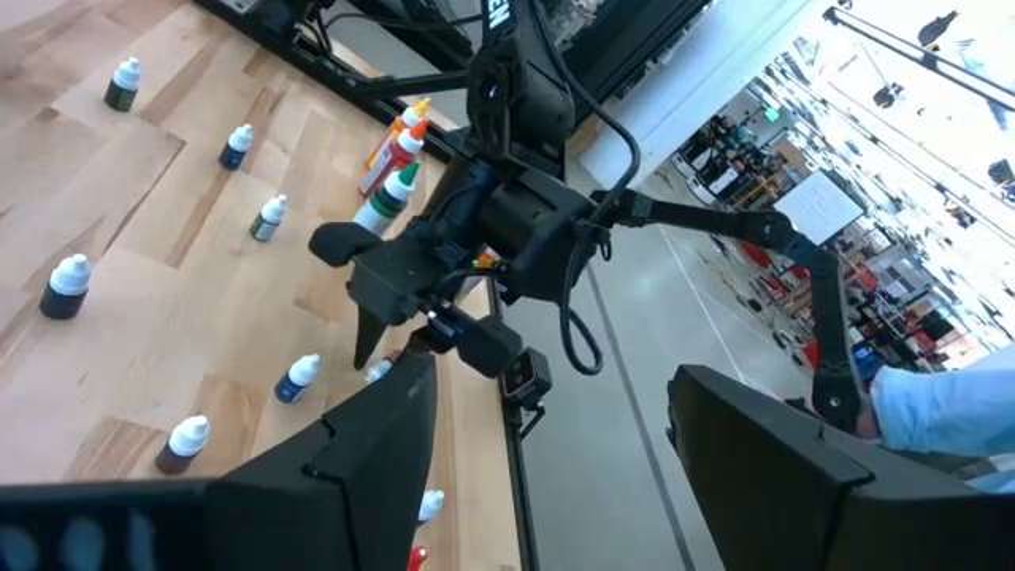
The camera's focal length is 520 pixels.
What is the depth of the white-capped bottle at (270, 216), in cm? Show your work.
True size ≈ 4.4 cm
Edge pixels: (257, 238), (284, 195)
Size in the image = √((284 − 257)² + (238 − 195)²) = 51 px
Depth = focal length × true size ÷ size in the image = 520 × 4.4 ÷ 51 = 44.9 cm
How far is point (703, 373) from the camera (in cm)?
9.7
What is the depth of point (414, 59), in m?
0.97
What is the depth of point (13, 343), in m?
0.28
